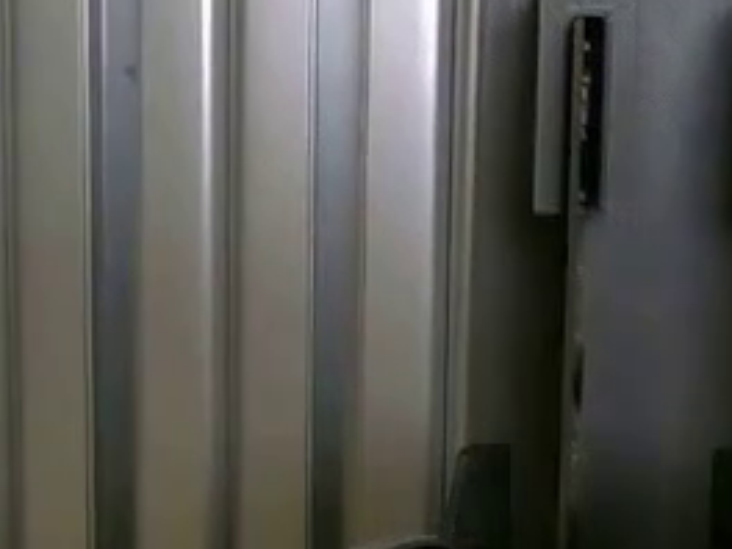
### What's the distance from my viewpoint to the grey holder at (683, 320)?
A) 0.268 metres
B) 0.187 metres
B

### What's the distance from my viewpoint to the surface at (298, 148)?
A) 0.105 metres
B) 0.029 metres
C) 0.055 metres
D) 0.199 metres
D

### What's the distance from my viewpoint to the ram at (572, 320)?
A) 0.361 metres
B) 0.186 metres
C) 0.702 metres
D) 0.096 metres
B

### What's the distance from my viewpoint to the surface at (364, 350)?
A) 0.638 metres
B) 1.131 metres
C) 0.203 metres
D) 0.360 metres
C

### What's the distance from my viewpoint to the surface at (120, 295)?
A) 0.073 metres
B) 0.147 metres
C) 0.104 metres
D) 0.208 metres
D

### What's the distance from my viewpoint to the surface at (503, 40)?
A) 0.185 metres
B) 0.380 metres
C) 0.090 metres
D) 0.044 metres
A

